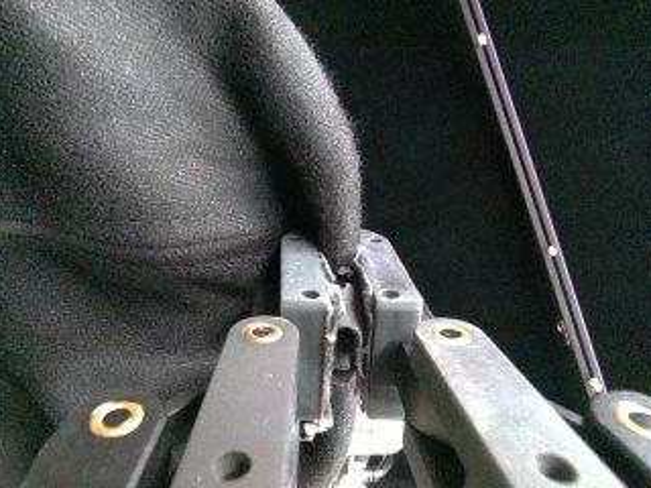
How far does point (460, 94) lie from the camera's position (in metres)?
1.059

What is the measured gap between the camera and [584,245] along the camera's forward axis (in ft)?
3.399

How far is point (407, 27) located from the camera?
1.054 m

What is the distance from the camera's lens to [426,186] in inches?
44.66

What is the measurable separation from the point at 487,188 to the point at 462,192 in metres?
0.056

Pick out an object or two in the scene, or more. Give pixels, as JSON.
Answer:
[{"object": "fuzzy black cloth", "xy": [70, 204]}]

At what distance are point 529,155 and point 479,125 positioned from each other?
0.134 meters

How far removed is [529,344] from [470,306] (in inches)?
6.60

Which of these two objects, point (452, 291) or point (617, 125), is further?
point (452, 291)

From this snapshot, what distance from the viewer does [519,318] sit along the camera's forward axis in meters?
1.138

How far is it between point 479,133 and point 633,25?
13.26 inches

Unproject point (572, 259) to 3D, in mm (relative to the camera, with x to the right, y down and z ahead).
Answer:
(566, 35, 1051)

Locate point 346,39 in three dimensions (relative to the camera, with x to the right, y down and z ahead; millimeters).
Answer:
(52, -511, 1106)

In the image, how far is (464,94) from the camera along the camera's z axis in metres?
1.057

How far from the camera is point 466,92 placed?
1.054 metres

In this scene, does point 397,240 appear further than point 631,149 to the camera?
Yes

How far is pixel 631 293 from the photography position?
102.4cm

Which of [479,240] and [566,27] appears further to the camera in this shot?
[479,240]
